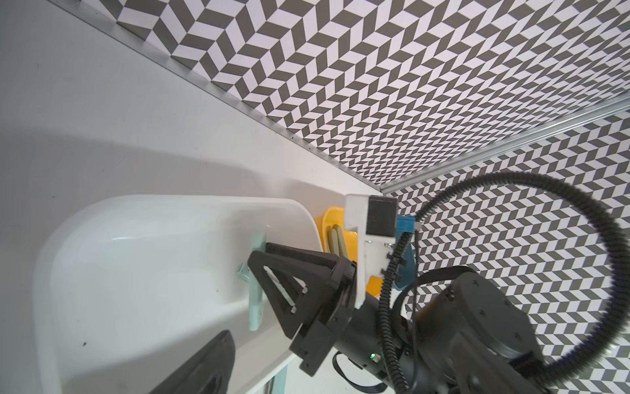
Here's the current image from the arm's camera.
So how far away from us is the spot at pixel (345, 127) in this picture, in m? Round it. 0.50 m
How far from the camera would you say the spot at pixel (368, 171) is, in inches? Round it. 29 in
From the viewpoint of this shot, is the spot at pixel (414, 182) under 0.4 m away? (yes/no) No
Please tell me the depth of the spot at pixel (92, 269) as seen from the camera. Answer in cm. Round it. 18 cm
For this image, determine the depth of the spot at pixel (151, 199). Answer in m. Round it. 0.17 m
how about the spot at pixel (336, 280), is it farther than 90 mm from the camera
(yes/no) Yes
